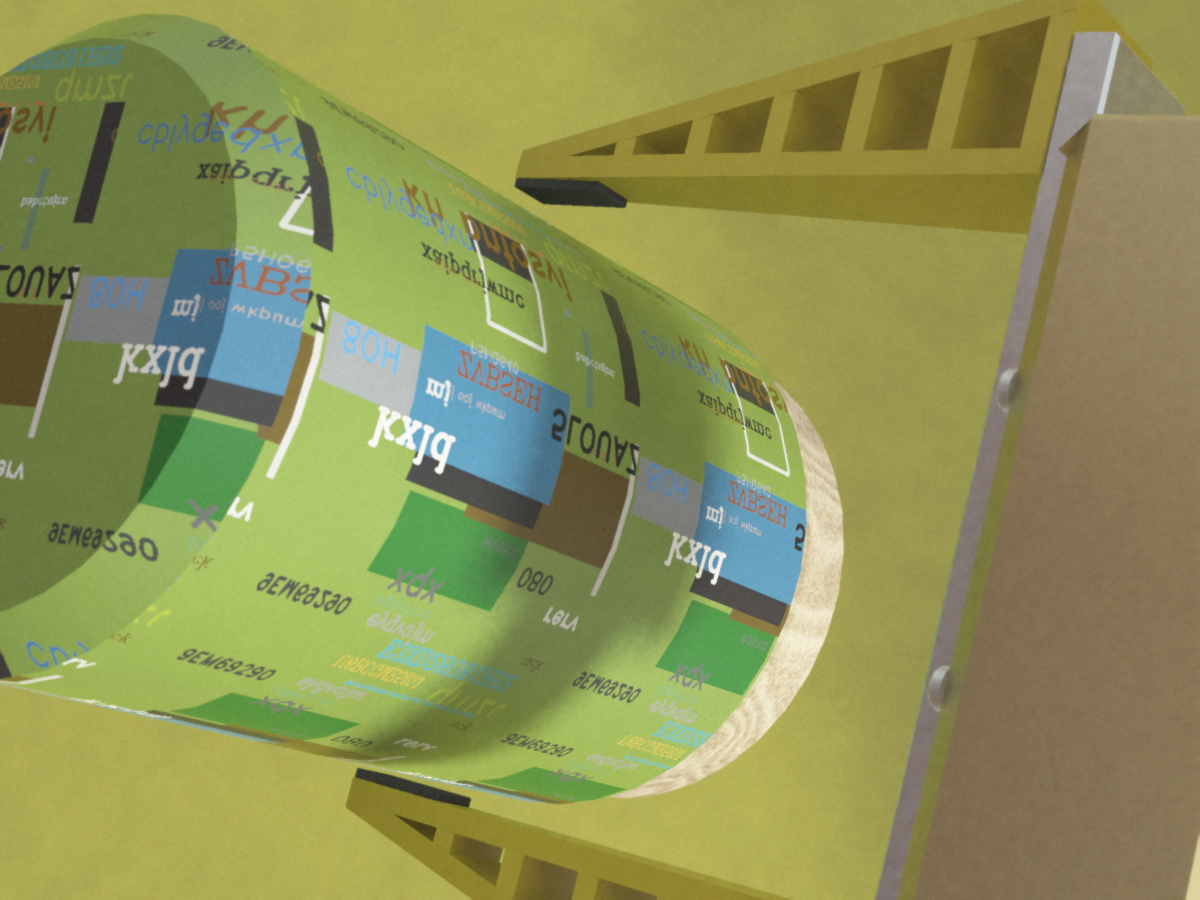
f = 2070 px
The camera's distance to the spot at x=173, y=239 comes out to 0.238 m.
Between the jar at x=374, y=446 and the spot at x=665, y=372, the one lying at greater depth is the spot at x=665, y=372.
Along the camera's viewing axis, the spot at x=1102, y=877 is 0.204 m out.
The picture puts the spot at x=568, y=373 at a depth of 0.271 m.
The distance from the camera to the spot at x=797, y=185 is 0.269 m.
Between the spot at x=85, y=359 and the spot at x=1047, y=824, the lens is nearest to the spot at x=1047, y=824.
